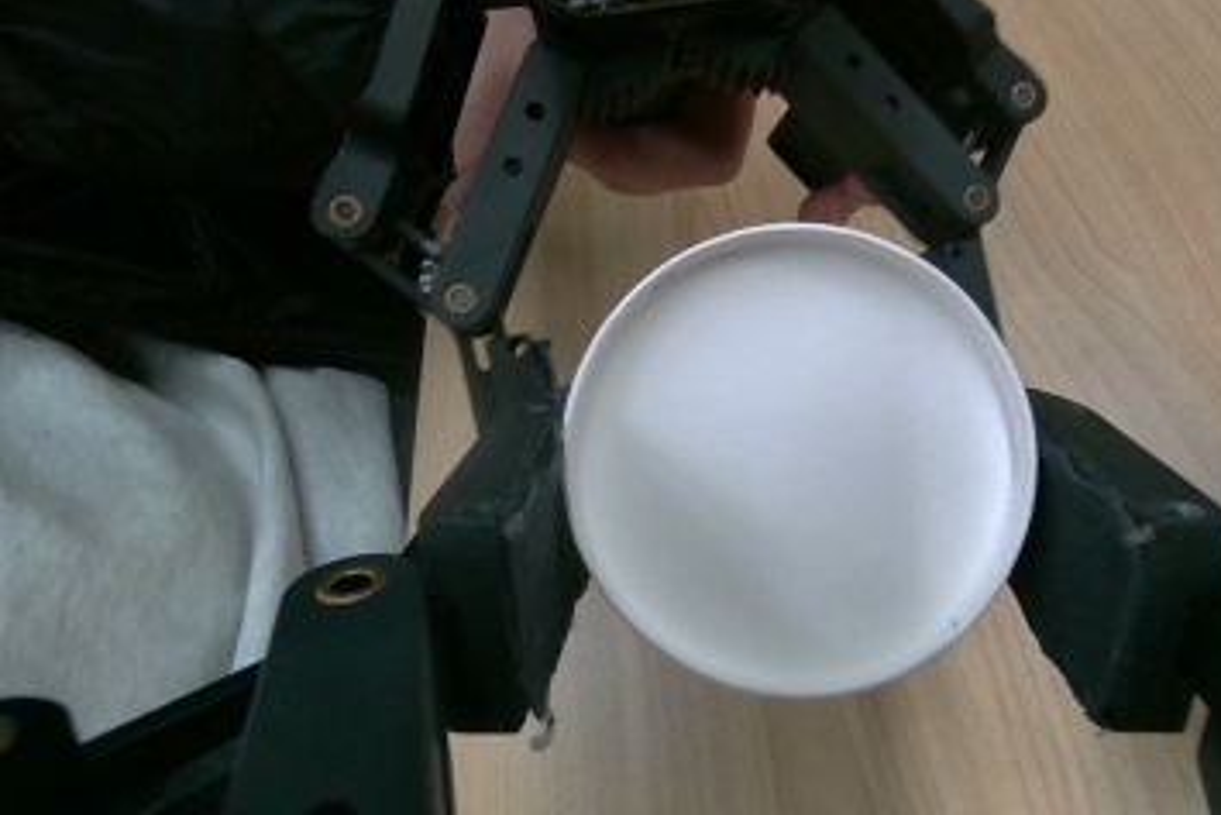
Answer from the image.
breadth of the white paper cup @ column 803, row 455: 5 cm.
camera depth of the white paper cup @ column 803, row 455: 8 cm.
